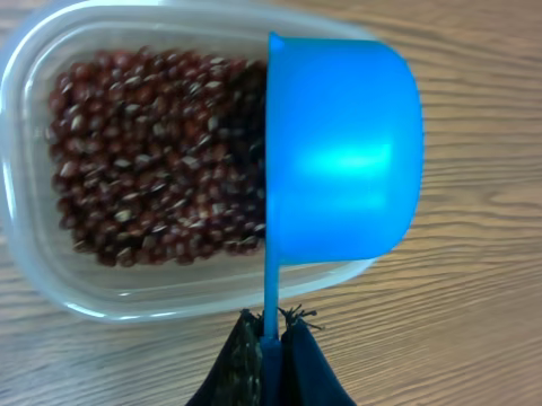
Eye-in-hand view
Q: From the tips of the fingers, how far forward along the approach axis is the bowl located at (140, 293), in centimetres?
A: I'd say 9.5 centimetres.
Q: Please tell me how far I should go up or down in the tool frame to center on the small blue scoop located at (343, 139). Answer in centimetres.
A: You'd move 4.6 centimetres up.
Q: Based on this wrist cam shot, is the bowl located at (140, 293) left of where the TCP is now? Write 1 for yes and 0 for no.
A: 1
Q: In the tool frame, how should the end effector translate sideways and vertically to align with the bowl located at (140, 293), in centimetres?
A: Move the gripper 8.1 centimetres left and 6.3 centimetres down.
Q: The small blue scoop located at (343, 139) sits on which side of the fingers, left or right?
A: Should be right.
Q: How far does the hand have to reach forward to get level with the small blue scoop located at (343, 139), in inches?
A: Looks like 0.9 inches.
